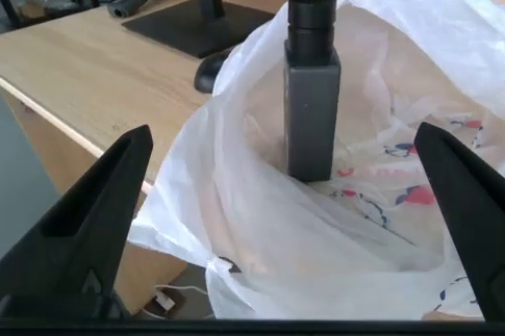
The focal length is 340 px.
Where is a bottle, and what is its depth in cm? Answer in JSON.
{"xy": [311, 97], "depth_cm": 23.0}
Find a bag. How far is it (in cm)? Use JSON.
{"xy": [242, 180], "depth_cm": 22.6}
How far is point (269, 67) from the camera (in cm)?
29.5
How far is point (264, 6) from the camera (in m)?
0.644
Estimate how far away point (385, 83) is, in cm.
37.6
